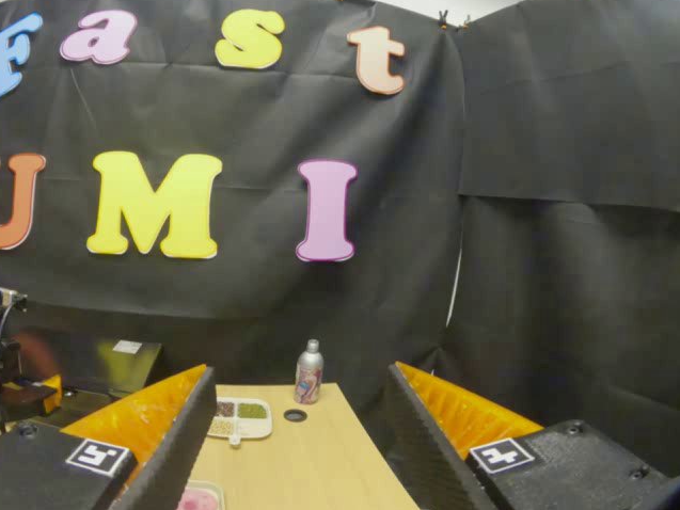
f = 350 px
(1) Which is closer to where the photo was taken from, the surface at (329,395) or the surface at (438,37)?
Solution: The surface at (329,395).
(2) The surface at (582,197) vs the surface at (342,227), which is nearer the lens?
Solution: The surface at (582,197).
(3) Quick check: how far is the surface at (582,197) from the surface at (438,37)? Give it in cm.
Solution: 96.2 centimetres.
(4) Tell me the distance from the viewpoint to the surface at (514,61). Give it in cm.
Solution: 88.2 centimetres.
(5) what is distance of the surface at (145,83) to the camera
Give it in cm.
Solution: 75.0 centimetres.
(6) For the log: distance between the surface at (135,137) and the surface at (514,61)? Give it in cm.
Solution: 122.8 centimetres.
(7) How far is the surface at (135,137) from where the picture was taken? Give it in cm.
Solution: 75.9 centimetres.
